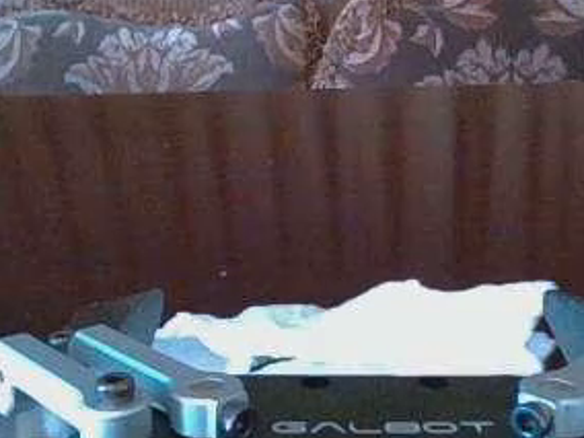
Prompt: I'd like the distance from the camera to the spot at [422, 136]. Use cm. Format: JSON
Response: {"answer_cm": 46.5}

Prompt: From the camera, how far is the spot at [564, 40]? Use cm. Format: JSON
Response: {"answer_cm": 133.3}

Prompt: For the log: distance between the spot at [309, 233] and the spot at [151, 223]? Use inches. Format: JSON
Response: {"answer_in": 3.2}

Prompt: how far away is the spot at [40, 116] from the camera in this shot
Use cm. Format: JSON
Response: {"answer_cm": 54.8}

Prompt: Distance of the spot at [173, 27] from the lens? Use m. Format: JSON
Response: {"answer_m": 1.526}

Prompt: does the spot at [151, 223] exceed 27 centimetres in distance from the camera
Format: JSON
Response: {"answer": true}

